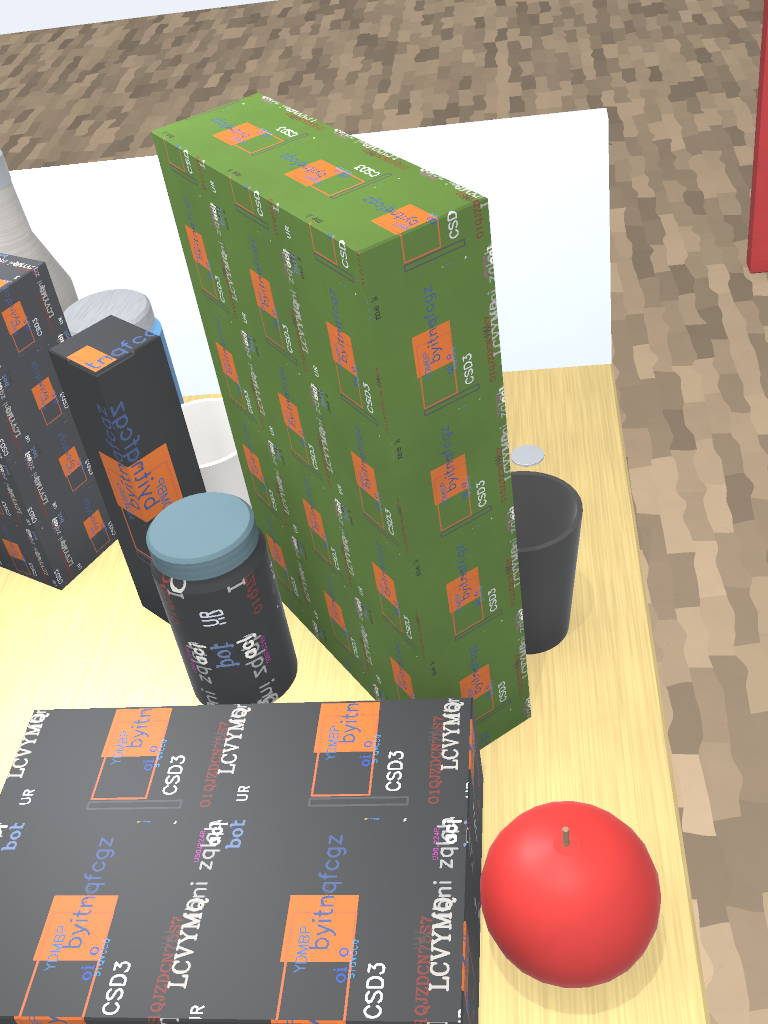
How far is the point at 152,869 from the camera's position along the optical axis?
0.498 meters

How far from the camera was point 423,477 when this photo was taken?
1.580ft

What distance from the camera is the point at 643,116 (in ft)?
10.775

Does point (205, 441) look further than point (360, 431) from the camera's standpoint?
Yes

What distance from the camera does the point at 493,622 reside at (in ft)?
1.824

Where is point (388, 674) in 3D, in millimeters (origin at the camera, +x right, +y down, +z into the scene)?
(2, 83, 597)

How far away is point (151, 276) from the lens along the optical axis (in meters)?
1.012

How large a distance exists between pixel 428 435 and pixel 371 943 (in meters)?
0.203

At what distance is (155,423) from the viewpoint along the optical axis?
621 millimetres

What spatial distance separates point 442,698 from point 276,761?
0.272 feet

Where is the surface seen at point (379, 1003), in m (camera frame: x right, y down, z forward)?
(-0.002, 0.185, 0.438)

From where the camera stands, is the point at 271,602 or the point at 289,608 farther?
the point at 289,608

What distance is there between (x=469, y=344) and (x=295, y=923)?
24.2 cm

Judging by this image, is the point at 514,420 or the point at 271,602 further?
the point at 514,420

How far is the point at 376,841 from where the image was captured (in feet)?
1.619

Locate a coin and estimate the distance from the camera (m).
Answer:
(527, 455), 0.786 m

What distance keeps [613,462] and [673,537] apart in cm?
119.9

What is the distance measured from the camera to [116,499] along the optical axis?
655mm
